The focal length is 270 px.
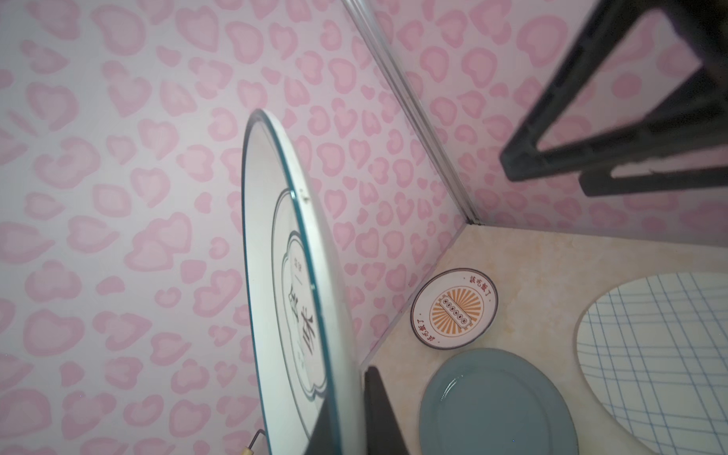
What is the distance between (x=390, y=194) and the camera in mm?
697

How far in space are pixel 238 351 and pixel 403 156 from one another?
57.8cm

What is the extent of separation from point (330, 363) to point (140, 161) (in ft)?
1.841

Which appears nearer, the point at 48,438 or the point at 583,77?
the point at 583,77

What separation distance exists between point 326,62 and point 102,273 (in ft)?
1.879

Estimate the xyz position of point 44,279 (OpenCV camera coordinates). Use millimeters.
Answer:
(-504, 76, 396)

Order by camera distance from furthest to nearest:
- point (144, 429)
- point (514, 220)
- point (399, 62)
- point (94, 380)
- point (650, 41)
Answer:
point (514, 220) → point (399, 62) → point (144, 429) → point (94, 380) → point (650, 41)

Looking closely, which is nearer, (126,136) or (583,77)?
(583,77)

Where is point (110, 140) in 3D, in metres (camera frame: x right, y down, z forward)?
(-0.426, -0.136, 0.428)

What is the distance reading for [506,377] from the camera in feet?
1.463

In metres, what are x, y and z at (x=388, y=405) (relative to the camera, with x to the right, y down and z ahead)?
(0.007, 0.047, 0.074)

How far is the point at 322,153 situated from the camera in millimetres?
602

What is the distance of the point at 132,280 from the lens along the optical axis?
450mm

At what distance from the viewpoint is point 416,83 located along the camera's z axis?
2.149 ft

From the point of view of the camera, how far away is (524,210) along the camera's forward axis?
0.700 metres

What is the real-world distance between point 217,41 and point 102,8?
167 millimetres

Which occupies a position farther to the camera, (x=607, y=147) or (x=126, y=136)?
(x=126, y=136)

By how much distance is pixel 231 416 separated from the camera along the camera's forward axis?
1.761 ft

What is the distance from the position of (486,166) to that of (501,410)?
50.0cm

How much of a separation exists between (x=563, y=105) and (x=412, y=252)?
25.65 inches

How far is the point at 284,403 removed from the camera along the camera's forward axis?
17.1cm

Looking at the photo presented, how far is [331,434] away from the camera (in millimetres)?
63

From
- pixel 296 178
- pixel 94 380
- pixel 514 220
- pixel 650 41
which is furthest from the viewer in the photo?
pixel 514 220
